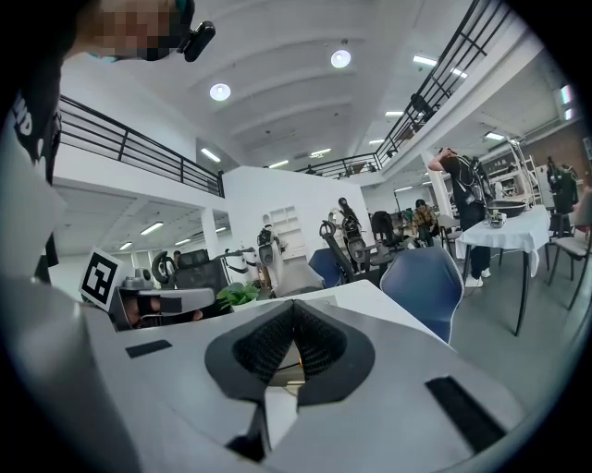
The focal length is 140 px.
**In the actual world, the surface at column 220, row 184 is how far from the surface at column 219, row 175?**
about 34 cm

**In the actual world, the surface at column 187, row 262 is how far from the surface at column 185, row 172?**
about 273 cm

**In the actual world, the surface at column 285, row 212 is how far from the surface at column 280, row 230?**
about 48 cm

